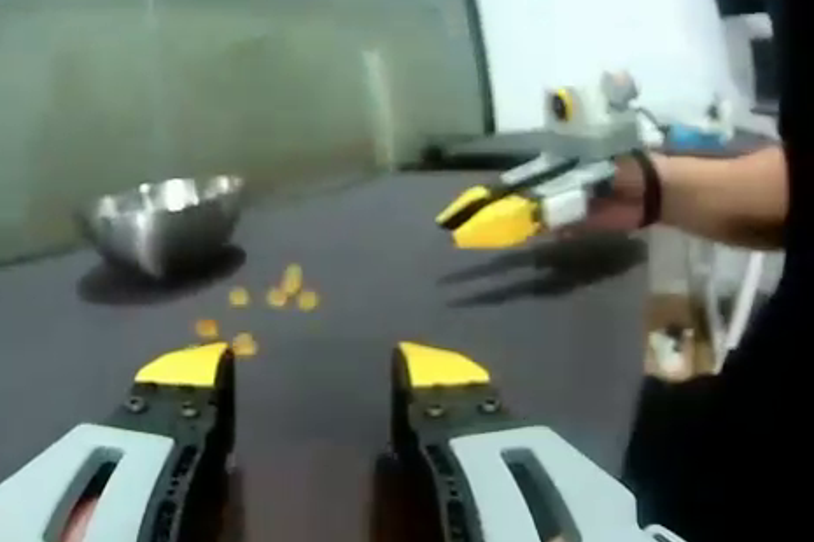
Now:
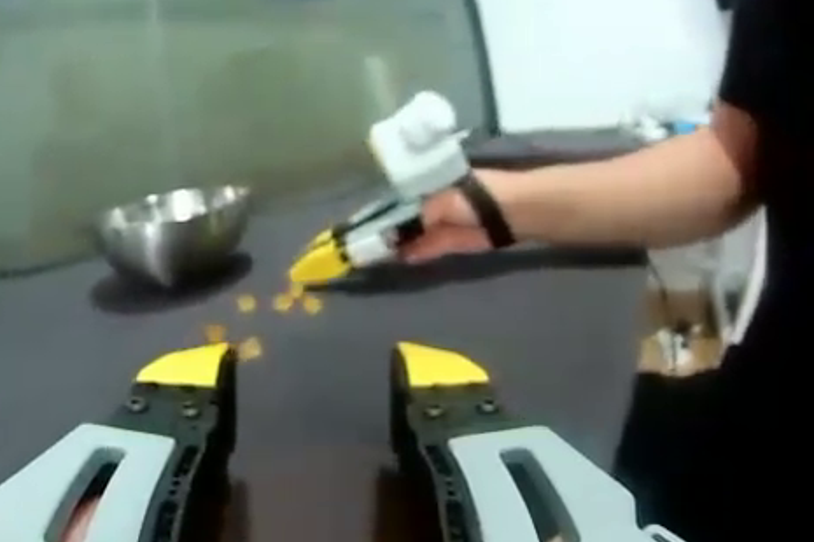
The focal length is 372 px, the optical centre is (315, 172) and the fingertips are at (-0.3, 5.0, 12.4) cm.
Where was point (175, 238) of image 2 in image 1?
[167, 229]
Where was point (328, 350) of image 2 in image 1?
[326, 348]
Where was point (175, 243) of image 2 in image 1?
[167, 234]
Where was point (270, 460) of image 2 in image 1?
[267, 455]
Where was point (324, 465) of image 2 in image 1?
[323, 469]
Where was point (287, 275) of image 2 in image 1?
[281, 269]
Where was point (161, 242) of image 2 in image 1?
[153, 232]
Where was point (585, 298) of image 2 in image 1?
[587, 298]
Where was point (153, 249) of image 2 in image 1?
[143, 239]
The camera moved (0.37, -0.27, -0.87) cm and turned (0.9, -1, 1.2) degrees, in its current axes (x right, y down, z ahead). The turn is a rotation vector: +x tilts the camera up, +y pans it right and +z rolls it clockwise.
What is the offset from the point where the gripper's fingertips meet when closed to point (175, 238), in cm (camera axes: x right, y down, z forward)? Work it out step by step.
Same point in image 1: (167, 229)
Lens distortion: small
With the camera's turn undone = (167, 229) rotated by (-0.9, 1, -1.2) degrees = (175, 238)
Disparity in x = 175 − 175 = 0 px, too small to triangulate
Depth by eye ≈ 32.5 cm
Right of the camera ≈ -12.9 cm
Down from the camera ≈ 6.2 cm
Offset = (right, down, depth) − fingertips = (-12.9, 6.2, 32.5) − (-0.3, 5.0, 12.4) = (-12.6, 1.2, 20.1) cm
Between the fingers? no
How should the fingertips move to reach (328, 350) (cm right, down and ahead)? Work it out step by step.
Same point in image 1: (326, 348)
Lens distortion: small
With the camera's turn undone = (326, 348) rotated by (-0.9, 1, -1.2) degrees = (336, 355)
Disparity in x = 336 − 328 = 8 px, too small to triangulate
Depth by eye ≈ 23.5 cm
Right of the camera ≈ 0.9 cm
Down from the camera ≈ 12.3 cm
Offset = (right, down, depth) − fingertips = (0.9, 12.3, 23.5) − (-0.3, 5.0, 12.4) = (1.2, 7.3, 11.1) cm
Between the fingers? no
